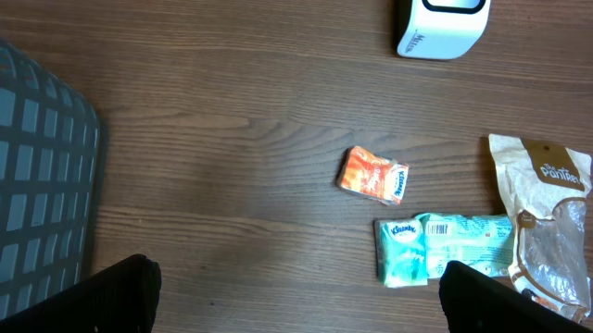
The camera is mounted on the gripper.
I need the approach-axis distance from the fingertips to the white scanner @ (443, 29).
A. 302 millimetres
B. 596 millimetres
A. 302 millimetres
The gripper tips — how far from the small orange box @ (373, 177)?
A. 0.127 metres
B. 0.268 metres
B. 0.268 metres
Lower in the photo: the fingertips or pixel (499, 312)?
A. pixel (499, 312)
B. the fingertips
A. pixel (499, 312)
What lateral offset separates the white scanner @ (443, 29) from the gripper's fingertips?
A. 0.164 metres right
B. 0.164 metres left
A. 0.164 metres right
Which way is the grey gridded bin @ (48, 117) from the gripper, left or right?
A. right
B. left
B. left
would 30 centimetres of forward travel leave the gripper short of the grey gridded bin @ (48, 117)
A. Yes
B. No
B. No
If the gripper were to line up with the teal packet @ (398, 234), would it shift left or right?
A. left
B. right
B. right
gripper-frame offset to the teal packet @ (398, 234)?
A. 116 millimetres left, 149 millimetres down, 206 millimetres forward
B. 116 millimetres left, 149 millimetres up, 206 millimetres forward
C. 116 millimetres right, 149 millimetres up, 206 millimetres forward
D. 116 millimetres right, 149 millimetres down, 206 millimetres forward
D. 116 millimetres right, 149 millimetres down, 206 millimetres forward
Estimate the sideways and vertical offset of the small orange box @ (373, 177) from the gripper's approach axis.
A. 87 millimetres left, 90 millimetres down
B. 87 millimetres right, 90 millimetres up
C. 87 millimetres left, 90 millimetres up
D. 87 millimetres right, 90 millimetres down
D. 87 millimetres right, 90 millimetres down
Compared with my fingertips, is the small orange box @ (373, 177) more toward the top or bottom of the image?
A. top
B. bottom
A. top
